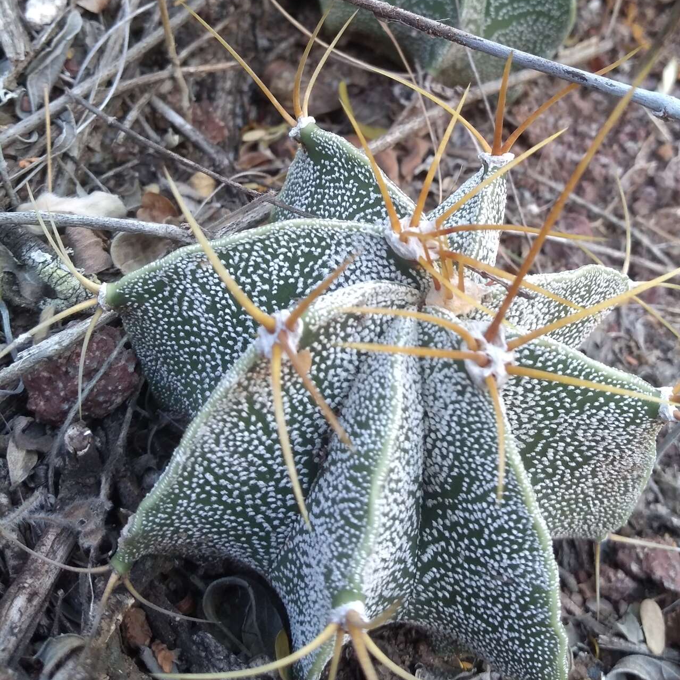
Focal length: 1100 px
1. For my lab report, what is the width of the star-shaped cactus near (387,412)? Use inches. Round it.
about 5 in
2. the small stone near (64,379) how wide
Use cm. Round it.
about 2 cm
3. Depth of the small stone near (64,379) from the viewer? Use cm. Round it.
about 29 cm
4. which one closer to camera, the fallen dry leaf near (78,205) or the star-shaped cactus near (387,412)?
the star-shaped cactus
